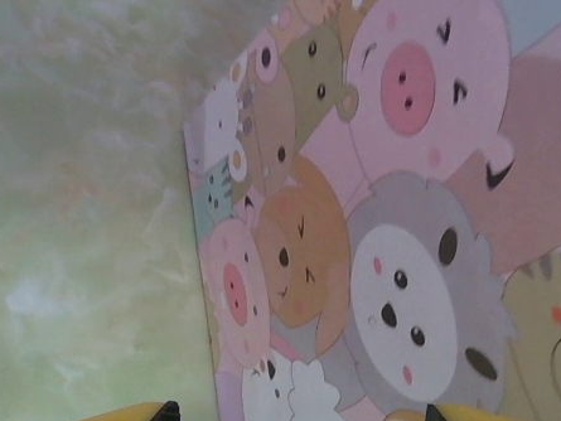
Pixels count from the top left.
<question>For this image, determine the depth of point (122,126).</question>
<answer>I'd estimate 265 mm.</answer>
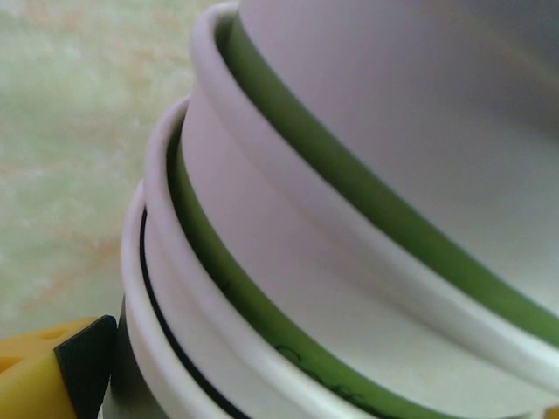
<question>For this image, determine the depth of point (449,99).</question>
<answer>I'd estimate 42 mm.</answer>
